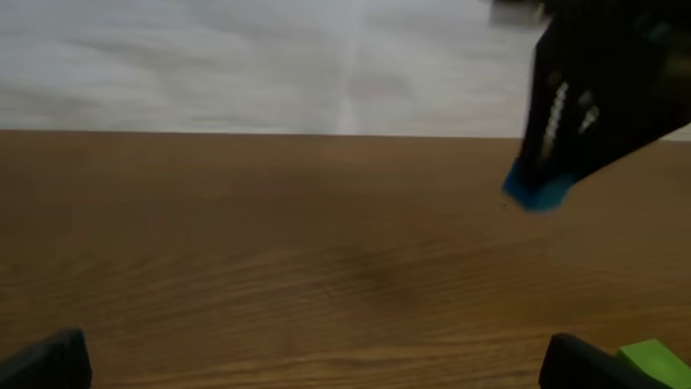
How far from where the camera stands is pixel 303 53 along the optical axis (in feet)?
2.016

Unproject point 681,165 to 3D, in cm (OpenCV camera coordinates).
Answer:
(57.1, -5.0, 84.3)

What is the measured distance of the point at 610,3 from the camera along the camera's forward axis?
22.8 centimetres

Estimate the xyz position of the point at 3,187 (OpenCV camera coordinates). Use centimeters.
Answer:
(-33.5, -0.7, 43.4)

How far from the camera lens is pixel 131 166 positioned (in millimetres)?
512

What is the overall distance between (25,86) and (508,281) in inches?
22.29

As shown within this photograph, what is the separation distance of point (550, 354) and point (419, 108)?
2.132 feet

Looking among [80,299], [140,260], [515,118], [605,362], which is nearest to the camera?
[605,362]

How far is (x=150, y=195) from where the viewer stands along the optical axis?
0.469 meters

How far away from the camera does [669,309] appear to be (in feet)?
1.509

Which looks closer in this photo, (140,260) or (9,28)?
(140,260)

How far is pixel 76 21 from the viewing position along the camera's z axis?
50.2 cm

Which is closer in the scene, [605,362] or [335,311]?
[605,362]

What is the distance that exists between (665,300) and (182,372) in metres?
0.446

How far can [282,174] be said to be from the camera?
55.7 cm

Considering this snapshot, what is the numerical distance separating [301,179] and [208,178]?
4.23 inches

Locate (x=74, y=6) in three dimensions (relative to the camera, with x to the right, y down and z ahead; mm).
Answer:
(-300, -208, 494)

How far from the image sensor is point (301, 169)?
0.578 m

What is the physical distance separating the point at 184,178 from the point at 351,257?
210 millimetres

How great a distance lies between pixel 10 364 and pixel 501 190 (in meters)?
0.608

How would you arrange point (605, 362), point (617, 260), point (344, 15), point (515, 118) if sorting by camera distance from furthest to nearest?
point (515, 118) > point (344, 15) > point (617, 260) > point (605, 362)

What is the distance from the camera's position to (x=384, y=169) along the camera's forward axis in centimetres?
61.9

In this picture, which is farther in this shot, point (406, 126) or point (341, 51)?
point (406, 126)
